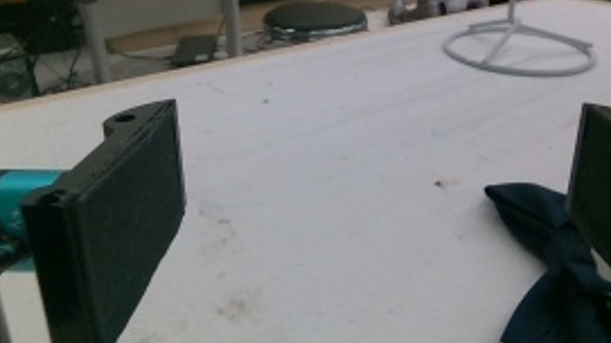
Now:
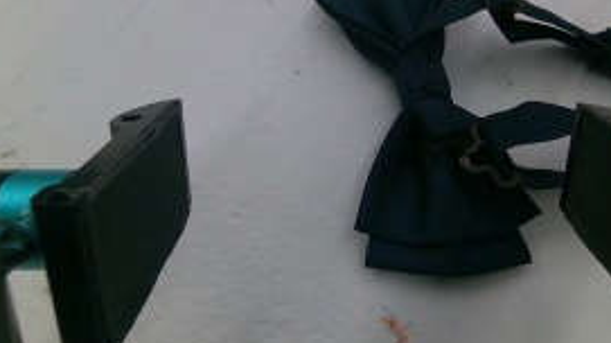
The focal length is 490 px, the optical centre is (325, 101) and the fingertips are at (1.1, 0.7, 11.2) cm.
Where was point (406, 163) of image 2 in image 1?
[552, 307]
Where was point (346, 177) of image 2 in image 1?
[490, 315]
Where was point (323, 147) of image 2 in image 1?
[473, 289]
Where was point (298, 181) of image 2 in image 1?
[448, 305]
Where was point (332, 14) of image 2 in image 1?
[497, 203]
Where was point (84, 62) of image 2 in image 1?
[296, 188]
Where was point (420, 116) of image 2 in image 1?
[571, 271]
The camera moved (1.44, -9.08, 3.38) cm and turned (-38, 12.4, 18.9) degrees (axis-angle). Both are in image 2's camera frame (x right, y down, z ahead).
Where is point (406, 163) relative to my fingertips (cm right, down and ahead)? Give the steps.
In image 1: (552, 307)
Lens distortion: small
Corrected for the turn = (552, 307) rotated by (38, -12.4, -18.9) degrees = (428, -92)
Shift in y = -92 − 163 = -255 px
Pixels from centre = -92 − 101 = -193 px
Depth = (focal length × move down − pixels from centre × move ahead) / shift = (490 × (-9.08) − (-193) × 3.38) / (-255) = (-4449.2 − (-652.34)) / (-255) = -3796.86 / (-255) = 14.9 cm
Right of the camera = (x − centre x) × depth / focal length = (406 − 325) × 14.9 / 490 = 2.5 cm
Down from the camera = (y − centre y) × depth / focal length = (163 − 101) × 14.9 / 490 = 1.9 cm
Offset = (right, down, depth) − fingertips = (2.5, 1.9, 14.9) − (1.1, 0.7, 11.2) = (1.4, 1.2, 3.7) cm
Between the fingers? no
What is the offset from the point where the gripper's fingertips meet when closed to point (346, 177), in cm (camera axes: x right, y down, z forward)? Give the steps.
In image 1: (490, 315)
Lens distortion: small
Corrected for the turn = (490, 315) rotated by (38, -12.4, -18.9) degrees = (376, -66)
Shift in y = -66 − 177 = -243 px
Pixels from centre = -66 − 101 = -167 px
Depth = (focal length × move down − pixels from centre × move ahead) / shift = (490 × (-9.08) − (-167) × 3.38) / (-243) = (-4449.2 − (-564.46)) / (-243) = -3884.74 / (-243) = 16.0 cm
Right of the camera = (x − centre x) × depth / focal length = (346 − 325) × 16.0 / 490 = 0.7 cm
Down from the camera = (y − centre y) × depth / focal length = (177 − 101) × 16.0 / 490 = 2.5 cm
Offset = (right, down, depth) − fingertips = (0.7, 2.5, 16.0) − (1.1, 0.7, 11.2) = (-0.4, 1.8, 4.8) cm
Between the fingers? no
